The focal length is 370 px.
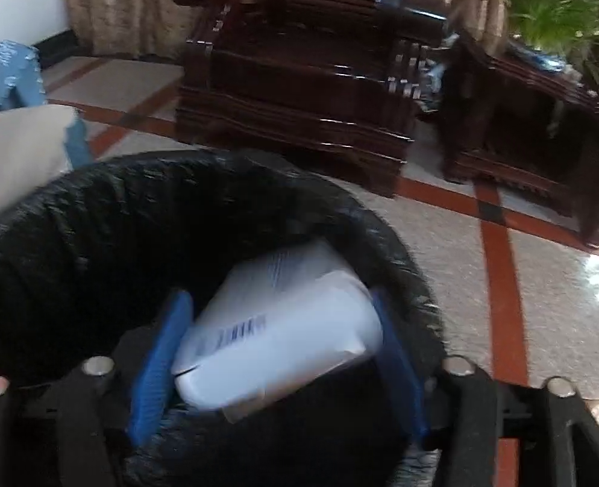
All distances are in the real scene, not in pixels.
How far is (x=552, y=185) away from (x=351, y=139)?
0.826 metres

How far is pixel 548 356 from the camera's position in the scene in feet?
2.473

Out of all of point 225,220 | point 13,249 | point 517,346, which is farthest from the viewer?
point 517,346

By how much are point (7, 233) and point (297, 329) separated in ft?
0.828

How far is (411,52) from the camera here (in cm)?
90.9

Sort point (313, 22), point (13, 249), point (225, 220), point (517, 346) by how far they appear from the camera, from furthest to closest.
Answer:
1. point (313, 22)
2. point (517, 346)
3. point (225, 220)
4. point (13, 249)

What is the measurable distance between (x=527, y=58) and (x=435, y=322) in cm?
120.2

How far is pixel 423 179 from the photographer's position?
1229 millimetres

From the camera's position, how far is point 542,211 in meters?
1.194

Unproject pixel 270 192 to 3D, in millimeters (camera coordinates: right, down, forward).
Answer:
(-22, -39, 284)

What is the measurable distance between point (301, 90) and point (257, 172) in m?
0.808

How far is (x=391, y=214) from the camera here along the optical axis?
107.5 centimetres

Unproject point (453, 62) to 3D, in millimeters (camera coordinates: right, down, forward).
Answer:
(719, -802, 1439)

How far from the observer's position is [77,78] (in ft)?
5.314

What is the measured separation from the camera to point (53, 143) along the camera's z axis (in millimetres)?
398

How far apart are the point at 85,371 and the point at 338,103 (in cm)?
103.6

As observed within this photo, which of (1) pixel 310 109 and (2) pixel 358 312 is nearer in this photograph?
(2) pixel 358 312

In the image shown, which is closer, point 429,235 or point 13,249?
point 13,249

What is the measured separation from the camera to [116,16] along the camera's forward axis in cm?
168.0

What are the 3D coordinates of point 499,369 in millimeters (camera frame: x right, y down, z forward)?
(460, 299, 731)

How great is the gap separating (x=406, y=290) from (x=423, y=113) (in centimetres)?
153.9

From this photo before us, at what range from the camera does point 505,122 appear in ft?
4.721

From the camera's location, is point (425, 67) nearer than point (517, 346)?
No
